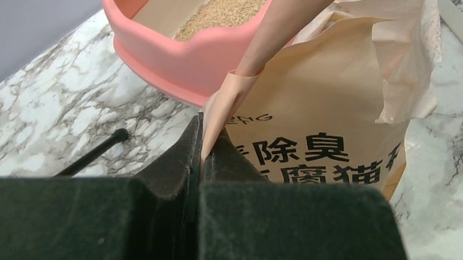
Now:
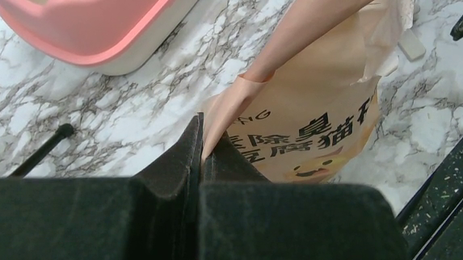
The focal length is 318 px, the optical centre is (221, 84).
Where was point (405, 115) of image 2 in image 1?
out of view
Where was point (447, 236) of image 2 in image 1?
out of view
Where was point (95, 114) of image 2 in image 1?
[150, 122]
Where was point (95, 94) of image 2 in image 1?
[152, 103]
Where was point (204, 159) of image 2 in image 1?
on the gripper
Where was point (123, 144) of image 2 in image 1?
hidden
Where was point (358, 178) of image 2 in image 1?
[431, 216]
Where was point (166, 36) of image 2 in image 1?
hidden
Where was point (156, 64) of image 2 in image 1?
hidden
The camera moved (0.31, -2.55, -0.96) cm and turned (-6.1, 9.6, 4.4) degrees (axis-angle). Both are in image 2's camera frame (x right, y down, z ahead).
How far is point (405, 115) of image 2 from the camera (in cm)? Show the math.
Same point in image 1: out of view, so can't triangulate
Estimated depth: about 36.8 cm
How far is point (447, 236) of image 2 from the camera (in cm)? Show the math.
Same point in image 1: out of view, so can't triangulate
Estimated depth: about 31.1 cm
